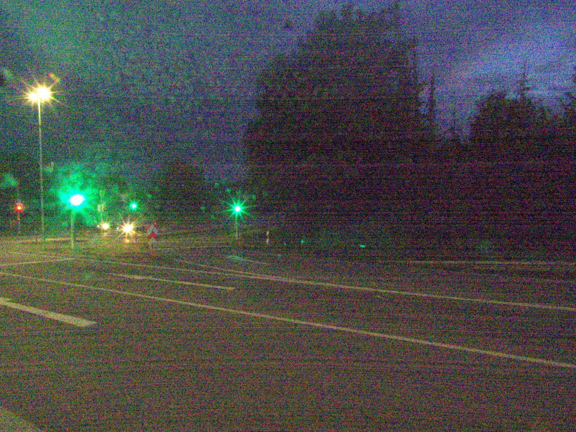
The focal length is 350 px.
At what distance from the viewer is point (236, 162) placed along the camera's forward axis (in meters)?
23.7

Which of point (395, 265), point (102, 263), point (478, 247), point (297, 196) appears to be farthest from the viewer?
point (297, 196)

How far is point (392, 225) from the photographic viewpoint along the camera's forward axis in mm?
19446

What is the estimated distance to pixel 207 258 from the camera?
14949mm

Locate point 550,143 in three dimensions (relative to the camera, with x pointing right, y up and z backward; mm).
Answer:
(10754, 2841, -15307)

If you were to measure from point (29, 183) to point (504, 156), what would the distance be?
187ft

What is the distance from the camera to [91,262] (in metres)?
12.7

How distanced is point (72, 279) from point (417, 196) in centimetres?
1519

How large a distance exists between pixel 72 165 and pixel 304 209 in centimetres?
1334

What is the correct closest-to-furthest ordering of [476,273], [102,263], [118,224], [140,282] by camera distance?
[140,282], [476,273], [102,263], [118,224]

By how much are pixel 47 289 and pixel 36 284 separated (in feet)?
2.66

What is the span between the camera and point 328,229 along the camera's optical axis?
2152 cm

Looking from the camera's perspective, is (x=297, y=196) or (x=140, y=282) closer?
(x=140, y=282)

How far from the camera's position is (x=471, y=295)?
801 cm

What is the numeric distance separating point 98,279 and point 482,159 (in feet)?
61.5

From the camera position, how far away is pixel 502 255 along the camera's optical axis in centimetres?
1477

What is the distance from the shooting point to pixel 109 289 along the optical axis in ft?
25.3

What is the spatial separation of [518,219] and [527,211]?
3.88 metres

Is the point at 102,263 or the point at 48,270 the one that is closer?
the point at 48,270

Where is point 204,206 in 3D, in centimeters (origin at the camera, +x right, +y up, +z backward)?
(-1681, 181, -6997)

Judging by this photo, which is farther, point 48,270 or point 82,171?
point 82,171

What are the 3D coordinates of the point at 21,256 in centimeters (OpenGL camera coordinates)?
(-1181, -171, -1493)

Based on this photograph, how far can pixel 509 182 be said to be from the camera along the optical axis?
15814mm
